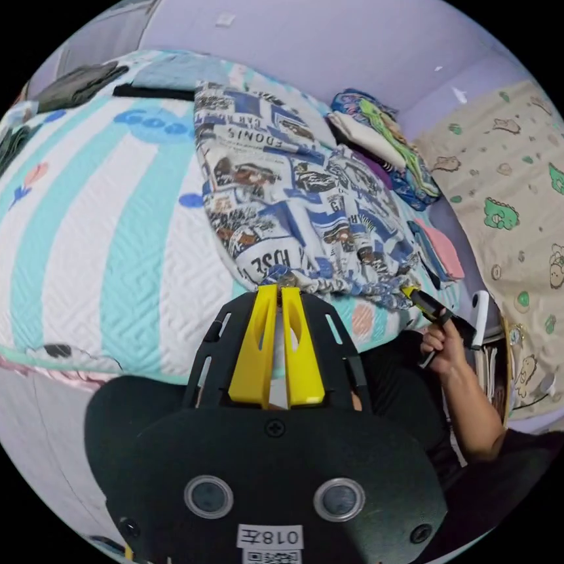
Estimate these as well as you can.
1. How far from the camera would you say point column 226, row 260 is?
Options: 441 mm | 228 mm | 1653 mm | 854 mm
228 mm
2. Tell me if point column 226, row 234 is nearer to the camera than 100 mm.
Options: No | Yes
No
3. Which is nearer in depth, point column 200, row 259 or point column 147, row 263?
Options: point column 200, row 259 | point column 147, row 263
point column 147, row 263
